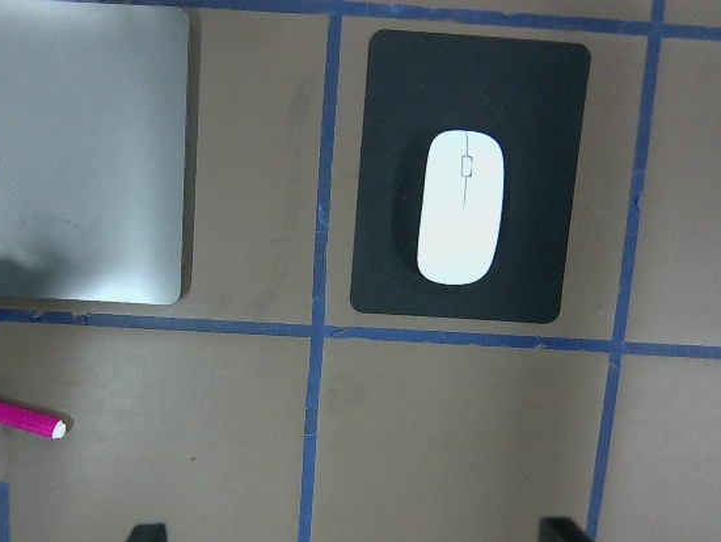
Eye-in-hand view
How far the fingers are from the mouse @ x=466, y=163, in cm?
34.3 centimetres
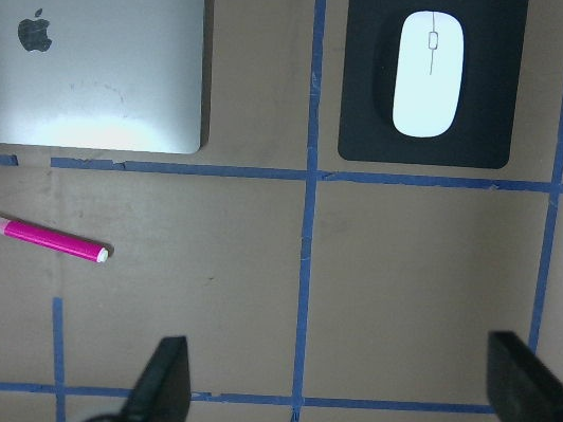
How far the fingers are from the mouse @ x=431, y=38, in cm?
34.2 centimetres
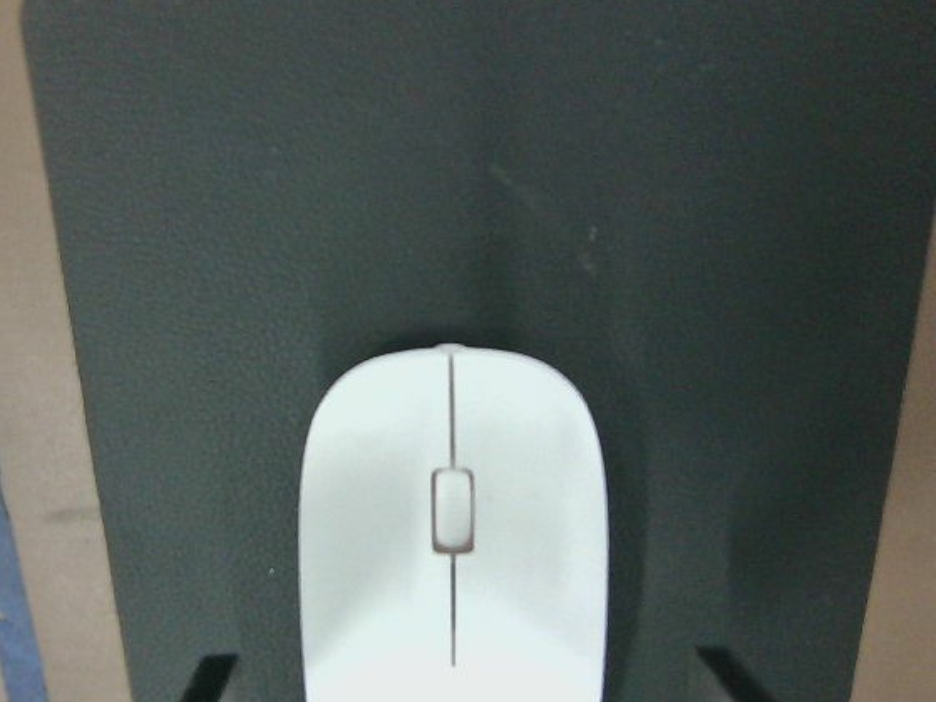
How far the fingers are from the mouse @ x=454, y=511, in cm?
3.9 centimetres
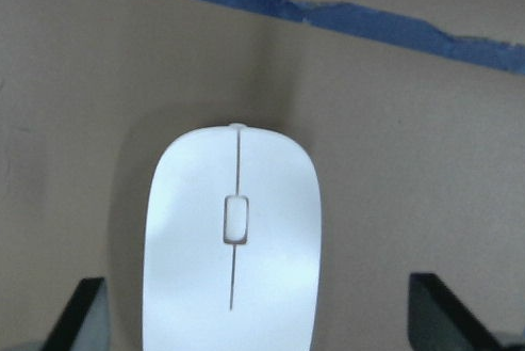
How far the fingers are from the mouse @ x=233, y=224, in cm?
2.2 centimetres
